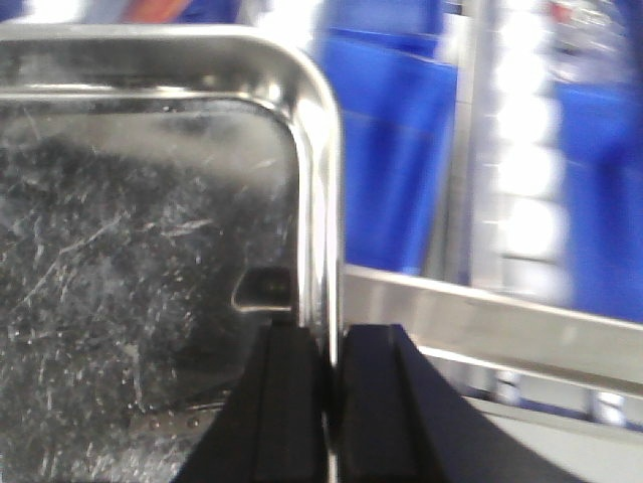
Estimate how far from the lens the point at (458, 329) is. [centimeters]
Roughly 22 centimeters

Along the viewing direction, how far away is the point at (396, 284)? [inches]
Roughly 8 inches

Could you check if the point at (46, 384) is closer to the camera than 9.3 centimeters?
No

